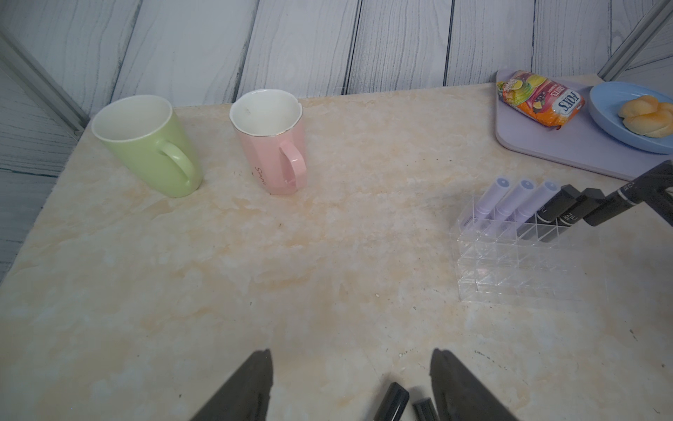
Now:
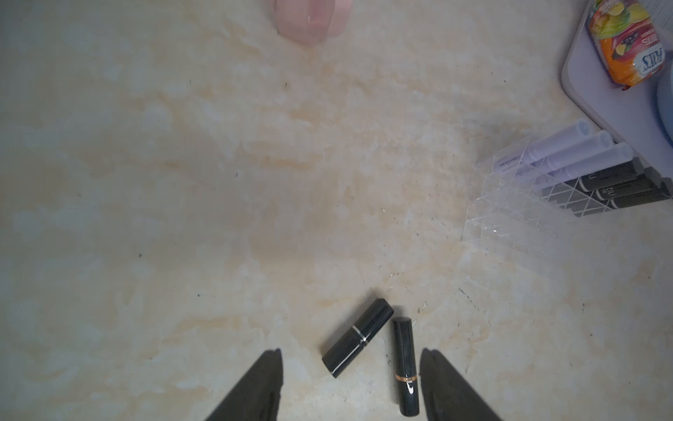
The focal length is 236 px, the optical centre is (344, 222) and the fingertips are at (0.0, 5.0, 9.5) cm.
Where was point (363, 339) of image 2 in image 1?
out of view
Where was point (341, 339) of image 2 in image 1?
out of view
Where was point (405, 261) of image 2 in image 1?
[410, 337]
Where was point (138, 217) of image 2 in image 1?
[179, 361]
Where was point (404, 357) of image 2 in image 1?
out of view
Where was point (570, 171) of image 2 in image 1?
[523, 212]
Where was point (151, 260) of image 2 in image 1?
[188, 397]
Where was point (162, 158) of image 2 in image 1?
[195, 307]
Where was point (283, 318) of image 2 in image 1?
out of view
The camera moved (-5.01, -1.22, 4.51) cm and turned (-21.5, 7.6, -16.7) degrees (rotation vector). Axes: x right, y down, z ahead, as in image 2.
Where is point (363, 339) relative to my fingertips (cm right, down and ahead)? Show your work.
Match in image 1: out of view, so can't triangulate
Depth by eye ≈ 20.7 cm
Right of the camera ≈ 1.6 cm
Down from the camera ≈ 9.6 cm
Offset = (right, down, depth) − fingertips = (1.6, 9.6, 20.7) − (0.0, 5.0, 9.5) = (1.6, 4.6, 11.2) cm
If I closed now, would that point be between the fingertips? no
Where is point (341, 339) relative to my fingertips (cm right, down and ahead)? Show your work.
Match in image 1: out of view, so can't triangulate
Depth by eye ≈ 21.1 cm
Right of the camera ≈ -0.2 cm
Down from the camera ≈ 9.7 cm
Offset = (right, down, depth) − fingertips = (-0.2, 9.7, 21.1) − (0.0, 5.0, 9.5) = (-0.2, 4.7, 11.6) cm
If I closed now, would that point be between the fingertips? no
